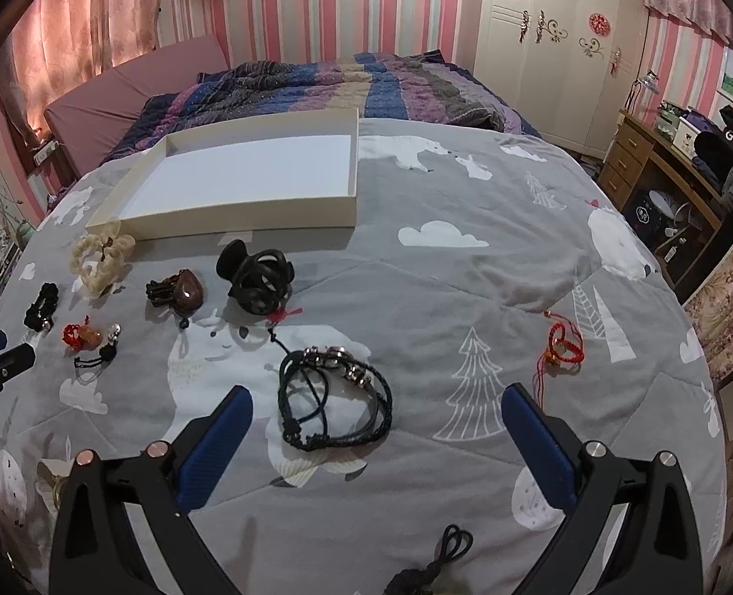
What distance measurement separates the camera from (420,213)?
28.5cm

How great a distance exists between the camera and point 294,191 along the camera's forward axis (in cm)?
30.6

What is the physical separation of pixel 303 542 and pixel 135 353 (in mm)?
186

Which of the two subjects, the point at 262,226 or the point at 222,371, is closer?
the point at 222,371

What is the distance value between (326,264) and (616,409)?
26.4cm

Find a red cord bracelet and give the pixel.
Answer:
(561,348)

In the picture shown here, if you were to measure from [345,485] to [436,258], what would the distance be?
0.186 metres

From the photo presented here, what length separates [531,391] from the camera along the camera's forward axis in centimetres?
17.7

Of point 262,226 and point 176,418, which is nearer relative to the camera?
point 176,418

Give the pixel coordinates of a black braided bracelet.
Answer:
[336, 397]

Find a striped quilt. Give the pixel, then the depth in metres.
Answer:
(326,85), 1.345 metres

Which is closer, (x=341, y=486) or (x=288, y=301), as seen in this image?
(x=341, y=486)

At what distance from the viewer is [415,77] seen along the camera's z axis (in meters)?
1.394

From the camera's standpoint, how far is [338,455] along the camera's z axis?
0.156 metres

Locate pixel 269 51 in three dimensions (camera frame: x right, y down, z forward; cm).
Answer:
(-93.9, -231.2, 203.9)

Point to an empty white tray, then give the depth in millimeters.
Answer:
[257,215], 252 millimeters

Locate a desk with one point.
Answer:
(669,162)

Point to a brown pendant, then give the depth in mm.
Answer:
(180, 291), 211 mm

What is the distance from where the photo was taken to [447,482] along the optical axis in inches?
5.70

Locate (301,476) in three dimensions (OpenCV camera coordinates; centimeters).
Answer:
(-3.8, 10.1, 14.7)

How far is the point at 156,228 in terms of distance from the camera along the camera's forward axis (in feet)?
0.825

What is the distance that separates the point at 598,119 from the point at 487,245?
2.927m

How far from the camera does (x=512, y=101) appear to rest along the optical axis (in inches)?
72.95
